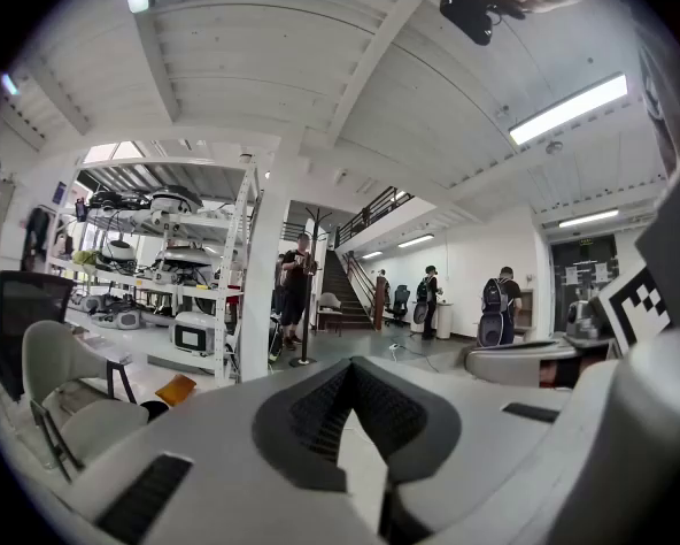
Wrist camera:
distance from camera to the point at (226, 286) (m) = 0.84
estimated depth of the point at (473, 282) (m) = 2.75
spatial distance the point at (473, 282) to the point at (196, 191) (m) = 4.14
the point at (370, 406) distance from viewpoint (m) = 0.08
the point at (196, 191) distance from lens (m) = 1.16
